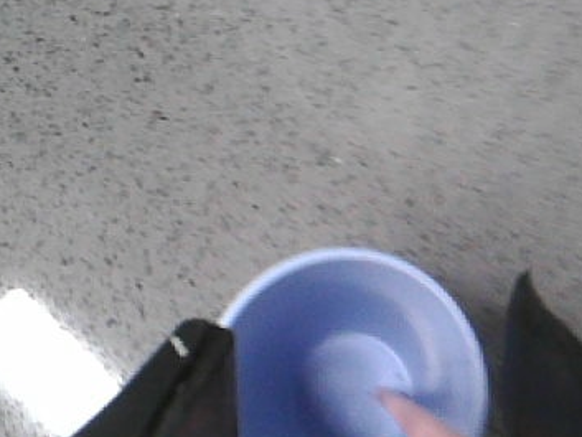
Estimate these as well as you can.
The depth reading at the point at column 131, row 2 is 15 inches.
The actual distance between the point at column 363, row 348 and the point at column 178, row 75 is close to 6 inches.
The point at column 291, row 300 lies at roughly 10 inches from the camera.
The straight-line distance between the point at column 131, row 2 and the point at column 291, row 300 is 8 inches.
